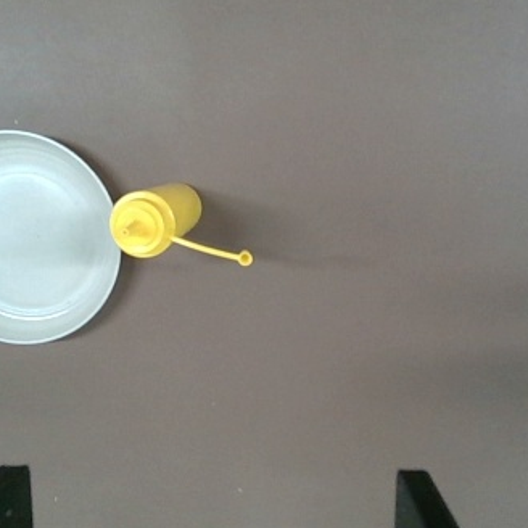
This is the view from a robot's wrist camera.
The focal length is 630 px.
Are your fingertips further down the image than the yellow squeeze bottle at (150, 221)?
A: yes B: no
A
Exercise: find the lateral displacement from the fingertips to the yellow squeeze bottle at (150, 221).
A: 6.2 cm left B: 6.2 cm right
A
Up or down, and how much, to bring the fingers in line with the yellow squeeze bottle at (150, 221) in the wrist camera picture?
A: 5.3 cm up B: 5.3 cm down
A
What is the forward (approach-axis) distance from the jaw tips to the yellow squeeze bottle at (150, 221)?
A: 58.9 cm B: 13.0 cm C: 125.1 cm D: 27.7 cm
D
